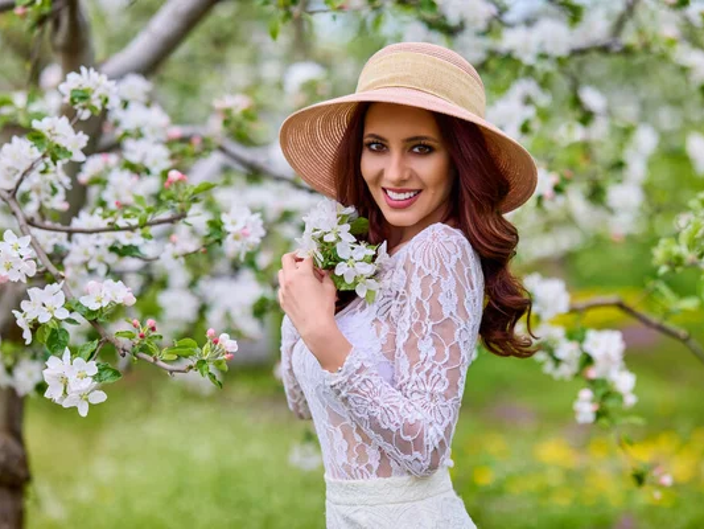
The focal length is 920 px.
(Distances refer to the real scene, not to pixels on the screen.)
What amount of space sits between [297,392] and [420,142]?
75cm

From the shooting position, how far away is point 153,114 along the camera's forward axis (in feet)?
10.1

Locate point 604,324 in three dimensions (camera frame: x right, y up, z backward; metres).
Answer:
(3.53, -0.84, -12.92)

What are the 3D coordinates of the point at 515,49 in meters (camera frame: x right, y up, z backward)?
(0.64, 0.84, -3.63)

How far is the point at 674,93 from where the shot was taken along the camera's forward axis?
29.0 ft

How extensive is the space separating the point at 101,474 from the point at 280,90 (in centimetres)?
289

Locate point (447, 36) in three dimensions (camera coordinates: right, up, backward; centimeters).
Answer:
(37, 89, -360)

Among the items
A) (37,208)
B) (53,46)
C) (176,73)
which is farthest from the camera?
(176,73)

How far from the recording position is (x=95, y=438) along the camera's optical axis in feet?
24.7

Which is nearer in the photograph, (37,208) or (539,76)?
(37,208)

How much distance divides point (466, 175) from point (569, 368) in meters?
1.35

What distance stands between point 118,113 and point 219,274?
1.28m

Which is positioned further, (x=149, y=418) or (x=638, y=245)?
(x=638, y=245)

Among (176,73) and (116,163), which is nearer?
(116,163)

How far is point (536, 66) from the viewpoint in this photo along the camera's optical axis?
371 cm

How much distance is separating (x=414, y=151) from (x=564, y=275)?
49.8ft

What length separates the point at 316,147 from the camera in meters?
2.34

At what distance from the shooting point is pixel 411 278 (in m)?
1.90

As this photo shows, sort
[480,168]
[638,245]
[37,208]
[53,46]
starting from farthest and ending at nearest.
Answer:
[638,245] → [53,46] → [37,208] → [480,168]

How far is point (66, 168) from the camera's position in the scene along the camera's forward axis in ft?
10.5

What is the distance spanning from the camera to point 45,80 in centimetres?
437

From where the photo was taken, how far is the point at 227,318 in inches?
148

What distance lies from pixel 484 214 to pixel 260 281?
180cm
